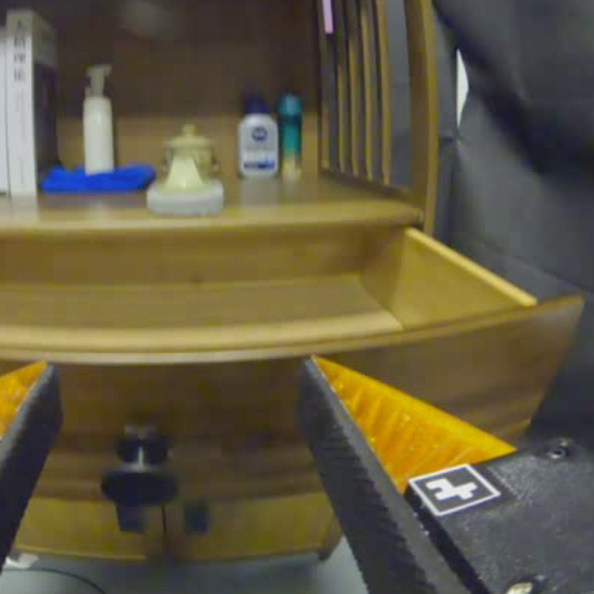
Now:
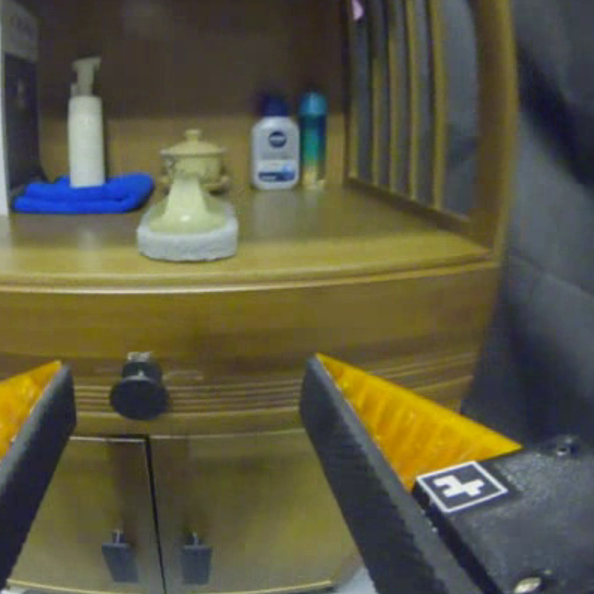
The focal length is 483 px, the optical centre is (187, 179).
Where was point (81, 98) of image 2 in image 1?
[94, 99]
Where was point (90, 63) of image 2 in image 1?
[102, 70]
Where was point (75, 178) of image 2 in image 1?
[89, 166]
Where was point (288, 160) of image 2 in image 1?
[268, 152]
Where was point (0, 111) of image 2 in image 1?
[31, 108]
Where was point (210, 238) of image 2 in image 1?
[200, 198]
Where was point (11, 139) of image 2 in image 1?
[38, 132]
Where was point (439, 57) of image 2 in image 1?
[383, 62]
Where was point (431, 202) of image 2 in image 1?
[381, 179]
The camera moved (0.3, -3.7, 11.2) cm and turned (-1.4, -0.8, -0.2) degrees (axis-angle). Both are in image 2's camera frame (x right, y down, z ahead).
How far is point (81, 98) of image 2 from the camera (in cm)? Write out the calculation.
Same point in image 1: (94, 99)
Lens distortion: too large to triangulate
Depth ≈ 56.7 cm
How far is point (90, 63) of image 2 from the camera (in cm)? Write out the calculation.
Same point in image 1: (102, 70)
Lens distortion: too large to triangulate
Depth ≈ 57.5 cm
